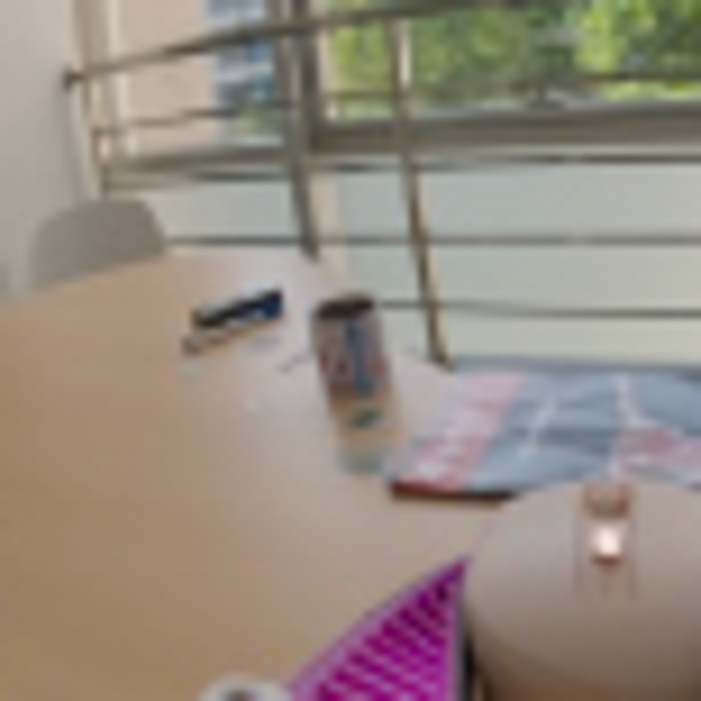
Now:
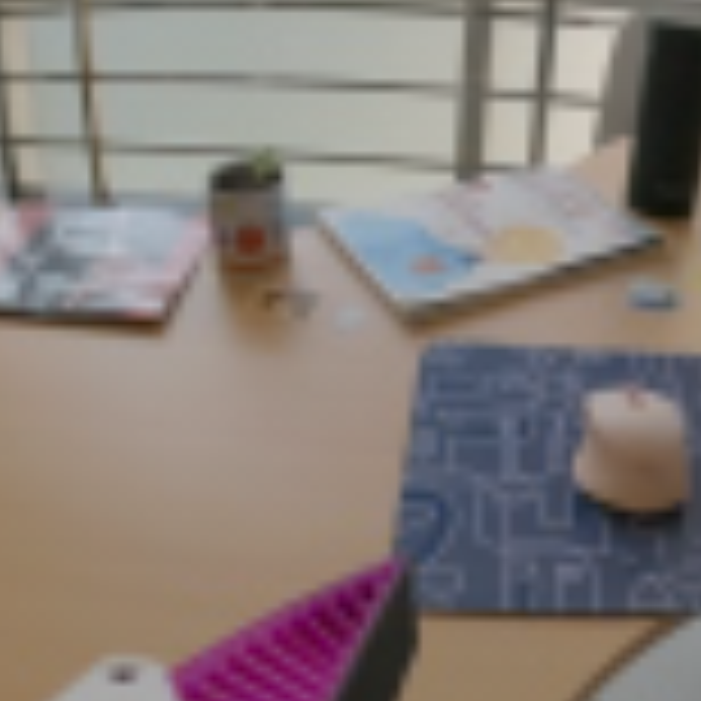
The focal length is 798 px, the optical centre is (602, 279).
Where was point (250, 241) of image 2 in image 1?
out of view
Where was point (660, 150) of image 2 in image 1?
out of view
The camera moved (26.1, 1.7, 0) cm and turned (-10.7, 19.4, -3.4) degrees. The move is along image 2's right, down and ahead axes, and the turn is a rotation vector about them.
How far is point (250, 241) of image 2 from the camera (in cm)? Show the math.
In image 1: out of view, so can't triangulate
Depth by eye ≈ 63.8 cm
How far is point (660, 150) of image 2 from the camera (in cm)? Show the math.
In image 1: out of view, so can't triangulate
Depth by eye ≈ 83.0 cm
